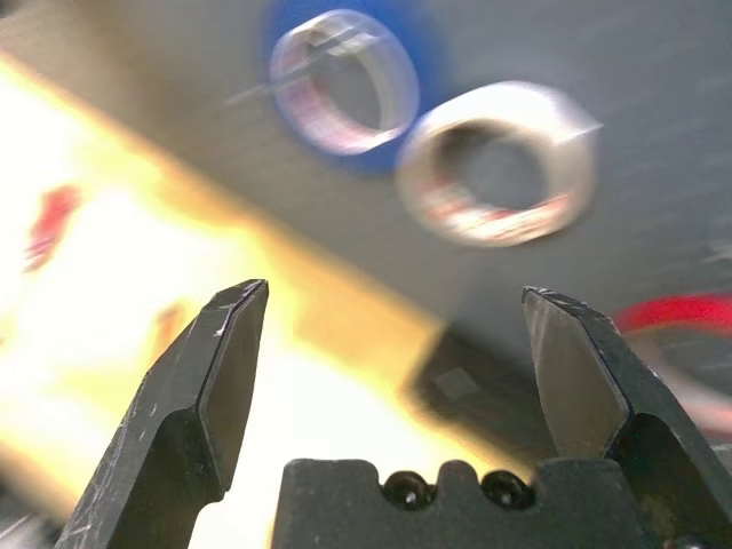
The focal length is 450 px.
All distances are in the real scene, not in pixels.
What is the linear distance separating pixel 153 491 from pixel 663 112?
228 mm

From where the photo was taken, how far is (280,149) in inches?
14.34

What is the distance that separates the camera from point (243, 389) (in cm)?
9.9

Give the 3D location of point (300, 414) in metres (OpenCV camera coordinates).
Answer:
(-0.050, 0.124, 0.388)

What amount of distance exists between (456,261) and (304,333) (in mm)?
163

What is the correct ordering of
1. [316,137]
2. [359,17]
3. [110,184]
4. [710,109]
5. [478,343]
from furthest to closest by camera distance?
[110,184], [478,343], [316,137], [359,17], [710,109]

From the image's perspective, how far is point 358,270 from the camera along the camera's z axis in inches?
17.44

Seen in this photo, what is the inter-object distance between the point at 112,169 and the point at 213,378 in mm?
506

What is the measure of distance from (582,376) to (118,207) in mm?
497

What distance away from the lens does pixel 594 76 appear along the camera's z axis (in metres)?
0.196

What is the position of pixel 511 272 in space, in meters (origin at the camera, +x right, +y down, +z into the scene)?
(0.110, 0.001, 0.323)

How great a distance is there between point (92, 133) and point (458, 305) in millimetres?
464

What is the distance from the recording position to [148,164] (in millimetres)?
512

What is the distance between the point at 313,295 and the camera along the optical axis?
17.57 inches

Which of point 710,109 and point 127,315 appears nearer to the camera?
point 710,109

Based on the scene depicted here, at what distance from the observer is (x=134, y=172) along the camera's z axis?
0.504 meters

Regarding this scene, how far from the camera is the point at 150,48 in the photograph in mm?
363

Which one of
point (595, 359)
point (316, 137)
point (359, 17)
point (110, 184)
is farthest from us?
point (110, 184)

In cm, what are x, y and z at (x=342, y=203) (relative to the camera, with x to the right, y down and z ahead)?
(-1.3, -5.6, 37.2)

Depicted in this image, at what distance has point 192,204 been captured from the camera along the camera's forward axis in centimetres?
48.8

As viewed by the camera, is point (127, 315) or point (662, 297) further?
point (127, 315)

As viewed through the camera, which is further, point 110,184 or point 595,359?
point 110,184

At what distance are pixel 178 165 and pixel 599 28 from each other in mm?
426
